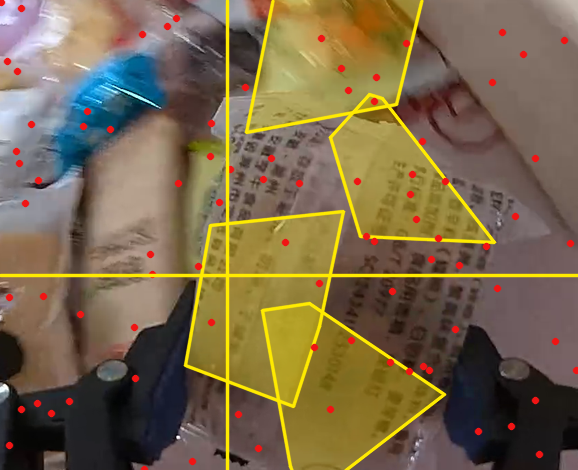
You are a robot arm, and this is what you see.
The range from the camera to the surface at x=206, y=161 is 17 centimetres.
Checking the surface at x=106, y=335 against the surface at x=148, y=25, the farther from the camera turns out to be the surface at x=148, y=25.
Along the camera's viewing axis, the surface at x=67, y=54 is 20 centimetres out.
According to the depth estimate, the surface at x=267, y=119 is 10 centimetres from the camera.
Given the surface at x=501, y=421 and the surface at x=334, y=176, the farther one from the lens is the surface at x=334, y=176.
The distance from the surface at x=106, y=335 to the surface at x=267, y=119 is 11 centimetres.
